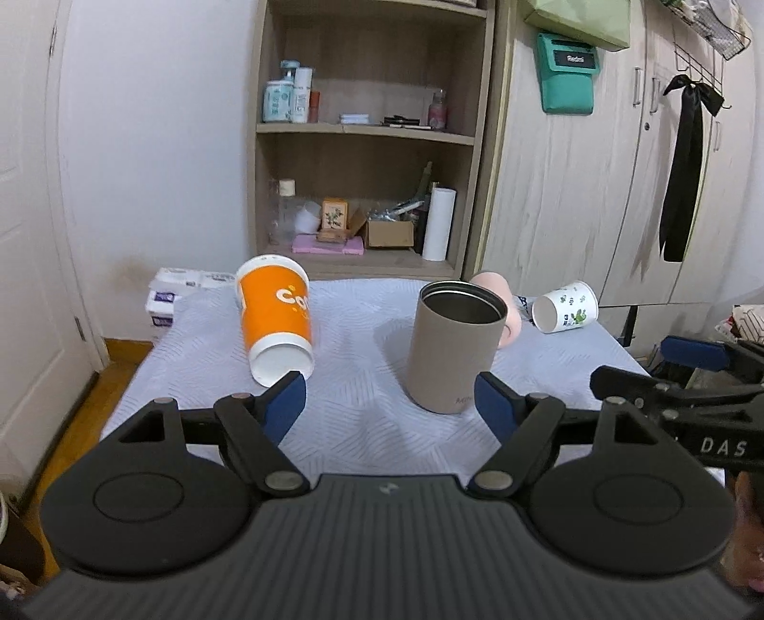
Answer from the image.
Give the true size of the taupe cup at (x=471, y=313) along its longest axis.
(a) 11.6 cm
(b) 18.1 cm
(a) 11.6 cm
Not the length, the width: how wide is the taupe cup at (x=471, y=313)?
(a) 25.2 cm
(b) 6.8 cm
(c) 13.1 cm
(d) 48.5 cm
(b) 6.8 cm
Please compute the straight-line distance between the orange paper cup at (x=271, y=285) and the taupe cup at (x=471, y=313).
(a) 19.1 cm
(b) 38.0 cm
(a) 19.1 cm
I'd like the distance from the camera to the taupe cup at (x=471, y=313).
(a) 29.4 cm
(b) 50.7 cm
(a) 29.4 cm
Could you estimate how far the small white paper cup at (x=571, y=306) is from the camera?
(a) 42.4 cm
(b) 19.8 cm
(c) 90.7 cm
(a) 42.4 cm
